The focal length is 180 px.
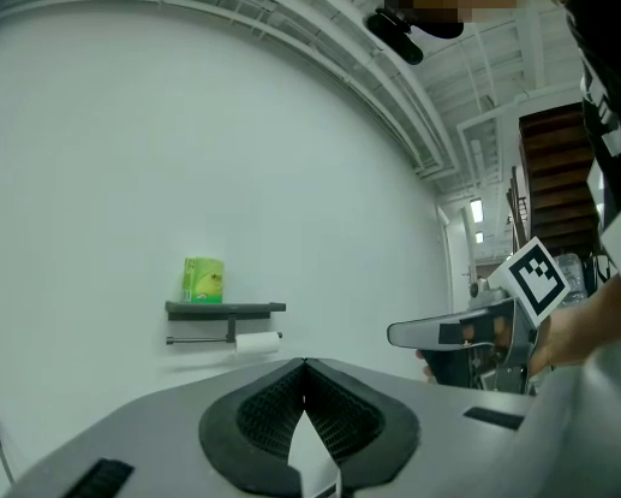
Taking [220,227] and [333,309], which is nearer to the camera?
[220,227]

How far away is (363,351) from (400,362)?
0.504 m

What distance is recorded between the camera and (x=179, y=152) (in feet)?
1.452

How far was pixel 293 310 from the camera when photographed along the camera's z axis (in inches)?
23.04

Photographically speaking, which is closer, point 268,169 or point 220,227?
point 220,227

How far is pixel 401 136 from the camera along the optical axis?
177.5cm

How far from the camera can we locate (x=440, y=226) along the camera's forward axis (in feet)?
8.219

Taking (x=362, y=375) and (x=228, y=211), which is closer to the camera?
(x=362, y=375)

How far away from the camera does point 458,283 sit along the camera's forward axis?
105.12 inches

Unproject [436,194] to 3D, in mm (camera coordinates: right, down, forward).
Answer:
(2185, -992, 2800)

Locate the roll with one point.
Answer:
(256,341)

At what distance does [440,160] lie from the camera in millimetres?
1891

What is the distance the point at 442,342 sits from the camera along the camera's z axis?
0.139 metres

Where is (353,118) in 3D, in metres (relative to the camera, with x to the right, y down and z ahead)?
(0.338, -1.020, 1.263)

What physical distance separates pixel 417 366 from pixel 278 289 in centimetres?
146.9

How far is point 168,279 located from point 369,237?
0.927 metres

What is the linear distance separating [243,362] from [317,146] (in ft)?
3.182

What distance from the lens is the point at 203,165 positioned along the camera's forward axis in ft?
1.593
